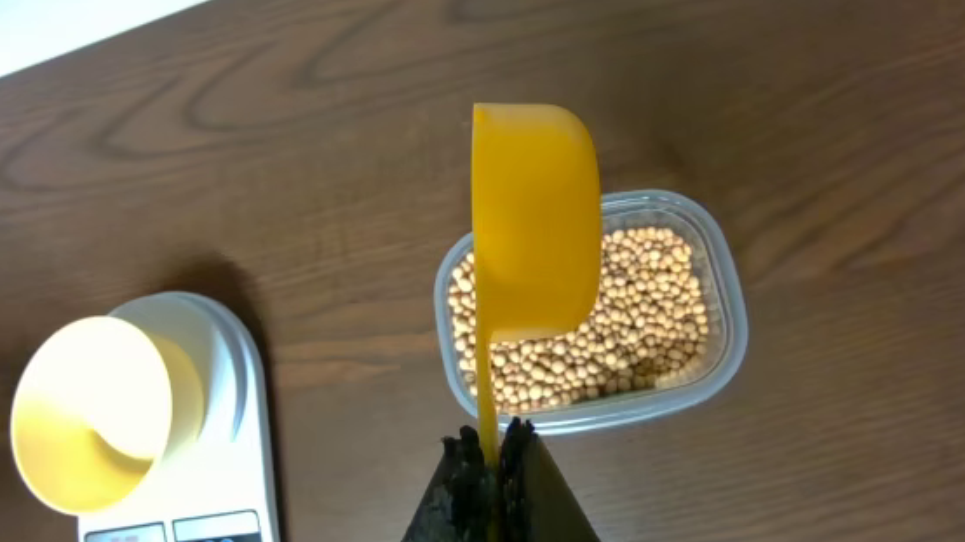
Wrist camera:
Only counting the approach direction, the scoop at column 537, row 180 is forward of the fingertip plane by 3.4 centimetres.
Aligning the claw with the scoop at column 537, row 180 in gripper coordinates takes 1.1 centimetres to the right and 4.3 centimetres up.
